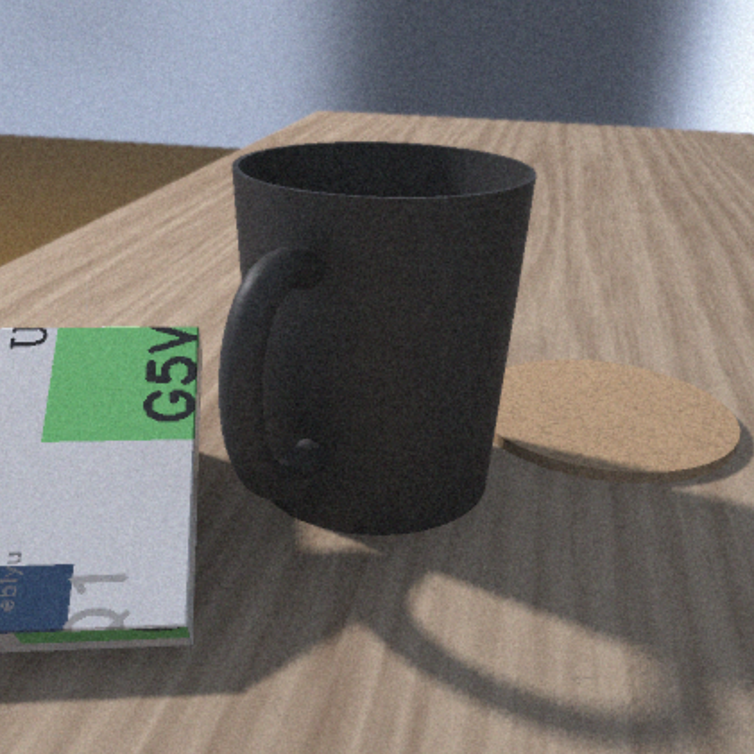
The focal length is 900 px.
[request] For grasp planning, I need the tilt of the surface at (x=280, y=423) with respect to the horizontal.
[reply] 87°
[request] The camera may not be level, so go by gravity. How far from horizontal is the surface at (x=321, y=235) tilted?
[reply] 87°
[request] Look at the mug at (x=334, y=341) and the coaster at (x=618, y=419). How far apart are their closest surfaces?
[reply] 1.1 centimeters
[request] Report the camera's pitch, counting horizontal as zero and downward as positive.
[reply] 23°
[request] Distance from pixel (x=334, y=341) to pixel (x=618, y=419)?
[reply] 13.2 centimeters
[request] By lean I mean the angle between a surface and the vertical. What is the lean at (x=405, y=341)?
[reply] 3°
